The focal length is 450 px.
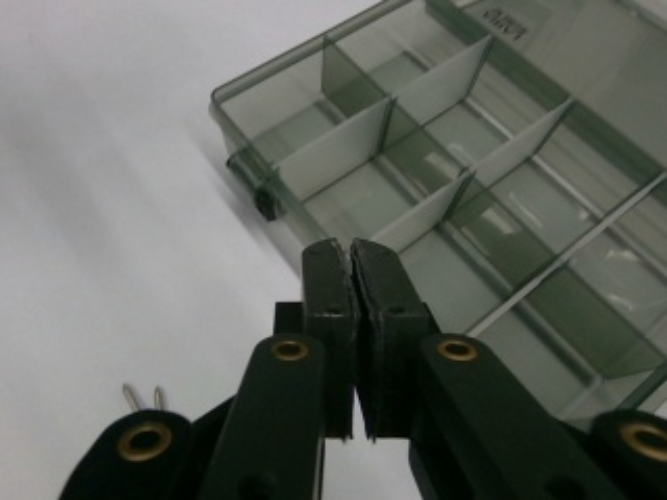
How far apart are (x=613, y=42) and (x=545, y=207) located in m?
0.125

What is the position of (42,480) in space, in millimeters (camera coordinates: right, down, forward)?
(-112, 88, 166)

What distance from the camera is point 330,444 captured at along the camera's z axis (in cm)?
17.7

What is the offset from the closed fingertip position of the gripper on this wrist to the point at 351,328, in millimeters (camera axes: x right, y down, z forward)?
(1, 7, -36)

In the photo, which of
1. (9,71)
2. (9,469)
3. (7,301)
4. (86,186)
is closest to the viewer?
(9,469)

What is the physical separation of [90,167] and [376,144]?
14.6cm

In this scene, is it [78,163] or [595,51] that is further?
[595,51]

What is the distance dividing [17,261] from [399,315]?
0.666ft

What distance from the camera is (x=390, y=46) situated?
25.2 centimetres

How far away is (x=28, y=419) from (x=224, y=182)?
0.133 metres

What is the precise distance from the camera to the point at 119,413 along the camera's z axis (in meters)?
0.177

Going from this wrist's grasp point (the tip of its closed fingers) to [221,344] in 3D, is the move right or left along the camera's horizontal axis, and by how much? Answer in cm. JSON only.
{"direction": "left", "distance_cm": 5.0}

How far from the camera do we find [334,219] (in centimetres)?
21.8

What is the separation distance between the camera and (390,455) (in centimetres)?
17.7

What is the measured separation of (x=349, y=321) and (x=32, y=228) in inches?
7.90

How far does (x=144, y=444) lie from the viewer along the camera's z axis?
0.054m

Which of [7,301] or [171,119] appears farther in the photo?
[171,119]

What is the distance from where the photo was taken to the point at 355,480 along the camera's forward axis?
17.2 centimetres

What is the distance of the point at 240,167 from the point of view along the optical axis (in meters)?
0.192

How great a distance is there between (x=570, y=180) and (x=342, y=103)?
12.1cm

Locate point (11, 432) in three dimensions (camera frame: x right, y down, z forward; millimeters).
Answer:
(-129, 73, 172)

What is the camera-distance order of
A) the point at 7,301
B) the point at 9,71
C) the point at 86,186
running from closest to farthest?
1. the point at 7,301
2. the point at 86,186
3. the point at 9,71

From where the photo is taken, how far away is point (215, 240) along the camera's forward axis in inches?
8.32

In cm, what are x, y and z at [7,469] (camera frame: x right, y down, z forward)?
(-12.6, 8.5, 16.7)

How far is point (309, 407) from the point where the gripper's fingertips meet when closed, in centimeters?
5.7

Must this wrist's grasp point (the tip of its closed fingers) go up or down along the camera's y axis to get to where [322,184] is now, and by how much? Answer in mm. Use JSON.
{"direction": "up", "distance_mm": 38}

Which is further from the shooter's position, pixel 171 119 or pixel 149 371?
pixel 171 119
